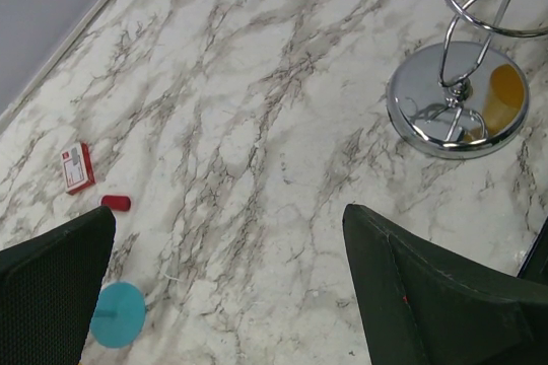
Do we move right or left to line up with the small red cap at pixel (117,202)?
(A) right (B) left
(B) left
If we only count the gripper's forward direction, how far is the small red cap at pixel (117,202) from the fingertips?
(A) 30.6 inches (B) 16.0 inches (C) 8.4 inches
(C) 8.4 inches
